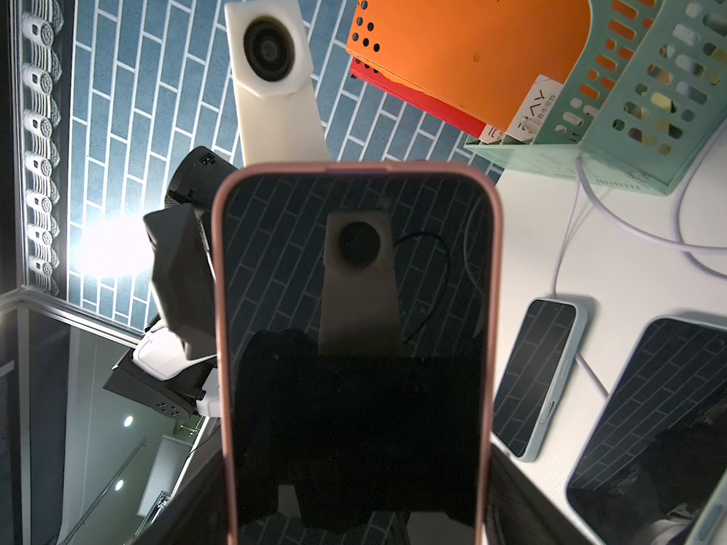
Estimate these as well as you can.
How much distance separates the camera from the spot at (634,170), in centimeters?
Answer:
26.3 cm.
What's the depth to the spot at (550,92), in centimeters?
Answer:
34.5 cm.
Determine the additional camera distance of the spot at (571,411) over the spot at (663,454). [centimeters]
Answer:
7.6 cm.
